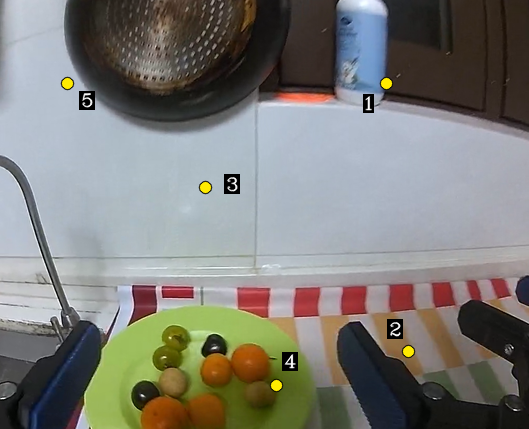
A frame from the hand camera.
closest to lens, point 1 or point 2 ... point 2
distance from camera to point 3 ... 0.360 m
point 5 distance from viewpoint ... 0.288 m
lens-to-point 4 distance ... 0.282 m
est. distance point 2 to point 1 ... 0.340 m
